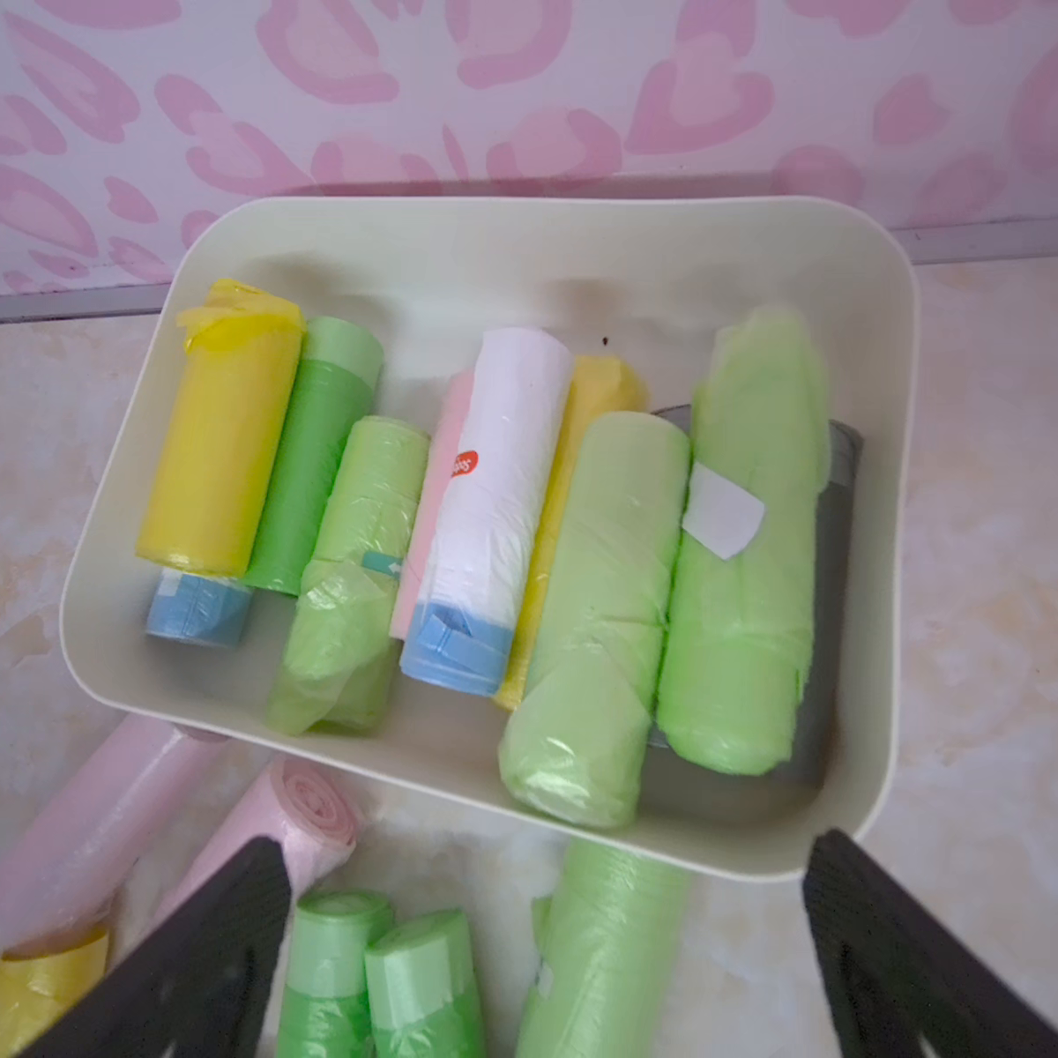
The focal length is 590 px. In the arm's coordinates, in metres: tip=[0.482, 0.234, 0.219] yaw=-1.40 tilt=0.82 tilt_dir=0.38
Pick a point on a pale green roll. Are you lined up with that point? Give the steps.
Pale green roll: pixel (574, 743)
Spot straight below the gripper: (612, 808)
Offset right in the picture ~ -0.012 m
Offset up in the picture ~ 0.020 m
Picture right, in the arm's axes = (cos(yaw), sin(yaw)) = (cos(-1.40), sin(-1.40)) = (0.170, -0.985)
Picture up, in the arm's axes = (-sin(yaw), cos(yaw)) = (0.985, 0.170)
Move = offset right * picture right + offset up * picture up = -0.012 * (0.170, -0.985) + 0.020 * (0.985, 0.170) = (0.018, 0.015) m
Goal = tip + move = (0.482, 0.234) + (0.018, 0.015) = (0.500, 0.249) m
Length of the move = sqrt(0.018**2 + 0.015**2) = 0.023 m
Lined up (within 0.02 m)? 0.023 >= 0.02, so no
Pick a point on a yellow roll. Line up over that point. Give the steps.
Yellow roll: pixel (245, 332)
Spot straight below the gripper: (612, 808)
Offset right in the picture ~ -0.173 m
Offset up in the picture ~ 0.200 m
Picture right, in the arm's axes = (cos(yaw), sin(yaw)) = (cos(-1.40), sin(-1.40)) = (0.170, -0.985)
Picture up, in the arm's axes = (-sin(yaw), cos(yaw)) = (0.985, 0.170)
Move = offset right * picture right + offset up * picture up = -0.173 * (0.170, -0.985) + 0.200 * (0.985, 0.170) = (0.168, 0.204) m
Goal = tip + move = (0.482, 0.234) + (0.168, 0.204) = (0.650, 0.438) m
Length of the move = sqrt(0.168**2 + 0.204**2) = 0.264 m
Lined up before moving (within 0.02 m)? 0.264 >= 0.02, so no
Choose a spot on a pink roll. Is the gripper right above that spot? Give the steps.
Pink roll: pixel (45, 894)
Spot straight below the gripper: (612, 808)
Offset right in the picture ~ -0.276 m
Offset up in the picture ~ -0.044 m
Picture right, in the arm's axes = (cos(yaw), sin(yaw)) = (cos(-1.40), sin(-1.40)) = (0.170, -0.985)
Picture up, in the arm's axes = (-sin(yaw), cos(yaw)) = (0.985, 0.170)
Move = offset right * picture right + offset up * picture up = -0.276 * (0.170, -0.985) + (-0.044) * (0.985, 0.170) = (-0.090, 0.264) m
Goal = tip + move = (0.482, 0.234) + (-0.090, 0.264) = (0.392, 0.498) m
Length of the move = sqrt((-0.090)**2 + 0.264**2) = 0.279 m
Lined up (within 0.02 m)? 0.279 >= 0.02, so no
